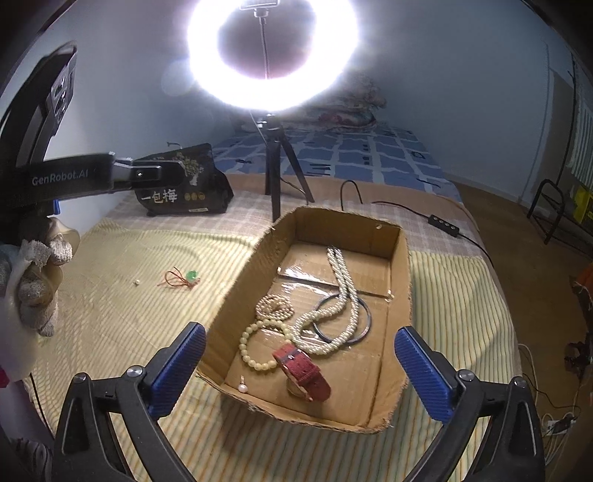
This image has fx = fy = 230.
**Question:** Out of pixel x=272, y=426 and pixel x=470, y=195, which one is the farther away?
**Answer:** pixel x=470, y=195

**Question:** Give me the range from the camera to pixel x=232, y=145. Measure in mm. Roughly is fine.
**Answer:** around 917 mm

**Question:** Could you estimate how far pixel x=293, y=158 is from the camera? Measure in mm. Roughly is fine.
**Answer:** around 406 mm

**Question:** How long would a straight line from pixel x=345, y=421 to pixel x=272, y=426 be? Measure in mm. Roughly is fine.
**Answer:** around 71 mm

